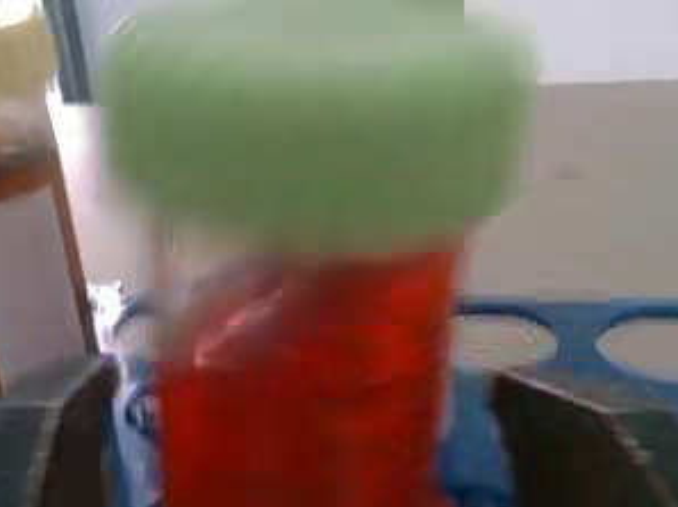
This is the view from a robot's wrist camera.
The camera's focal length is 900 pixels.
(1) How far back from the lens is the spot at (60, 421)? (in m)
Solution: 0.075 m
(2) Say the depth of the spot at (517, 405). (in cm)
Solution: 9.4 cm
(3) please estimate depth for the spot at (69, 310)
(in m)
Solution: 0.161 m
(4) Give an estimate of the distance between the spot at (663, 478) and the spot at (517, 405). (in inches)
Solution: 0.9 in
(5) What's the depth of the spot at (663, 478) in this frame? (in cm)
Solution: 7.2 cm
